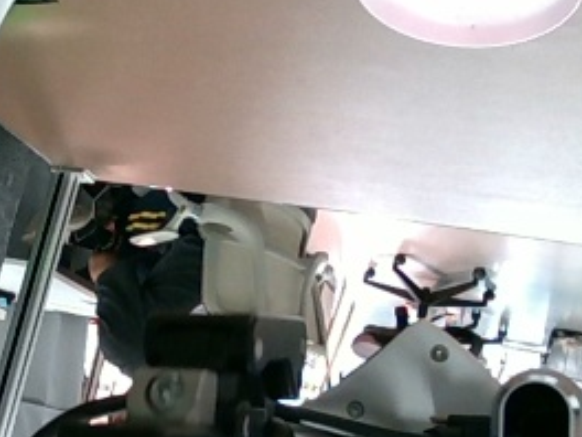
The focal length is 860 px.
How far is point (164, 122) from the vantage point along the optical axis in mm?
1224

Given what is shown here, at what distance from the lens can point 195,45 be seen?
987 millimetres

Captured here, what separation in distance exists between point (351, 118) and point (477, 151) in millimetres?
165

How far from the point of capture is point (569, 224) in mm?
1321

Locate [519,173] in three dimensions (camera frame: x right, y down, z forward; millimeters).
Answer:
(290, -55, 1175)

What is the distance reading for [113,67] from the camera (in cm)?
108.2

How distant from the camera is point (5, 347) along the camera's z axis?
4.496ft

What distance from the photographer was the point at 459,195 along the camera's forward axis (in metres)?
1.286

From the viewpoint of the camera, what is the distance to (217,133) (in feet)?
4.057

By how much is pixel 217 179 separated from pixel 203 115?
0.261m

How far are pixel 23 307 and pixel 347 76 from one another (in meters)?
0.707

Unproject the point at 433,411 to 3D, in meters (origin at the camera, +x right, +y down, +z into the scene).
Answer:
(0.049, 0.068, 0.304)

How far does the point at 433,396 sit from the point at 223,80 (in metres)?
0.800

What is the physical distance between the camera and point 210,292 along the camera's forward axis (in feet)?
7.148

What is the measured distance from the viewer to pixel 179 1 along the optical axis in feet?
2.960

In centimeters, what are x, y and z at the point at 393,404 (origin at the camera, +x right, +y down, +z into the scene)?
(3.6, 6.7, 31.0)
